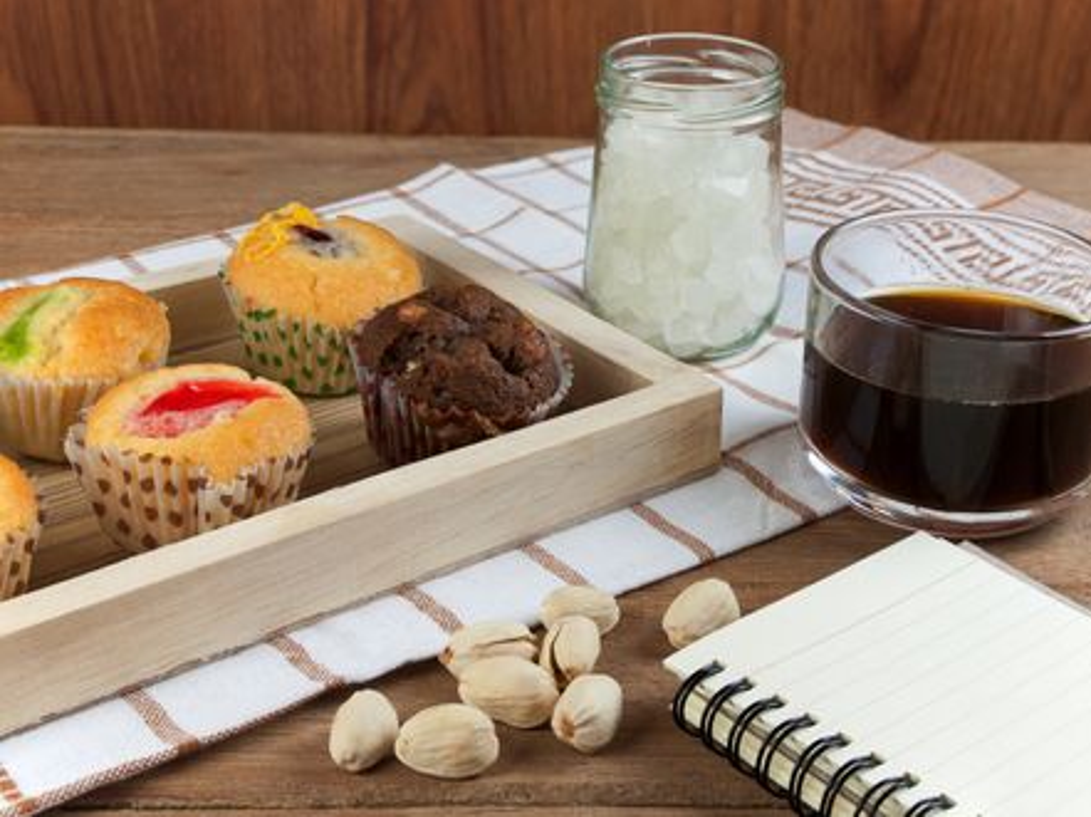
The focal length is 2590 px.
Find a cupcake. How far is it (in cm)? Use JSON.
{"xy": [189, 451], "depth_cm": 66.0}
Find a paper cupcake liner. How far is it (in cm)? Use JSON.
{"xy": [174, 491], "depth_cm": 66.1}
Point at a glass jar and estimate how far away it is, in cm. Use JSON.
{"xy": [688, 194], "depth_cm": 75.8}
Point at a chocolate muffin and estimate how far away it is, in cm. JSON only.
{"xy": [453, 372], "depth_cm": 69.9}
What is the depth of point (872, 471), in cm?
68.4
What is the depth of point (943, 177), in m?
0.957
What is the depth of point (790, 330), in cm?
82.3
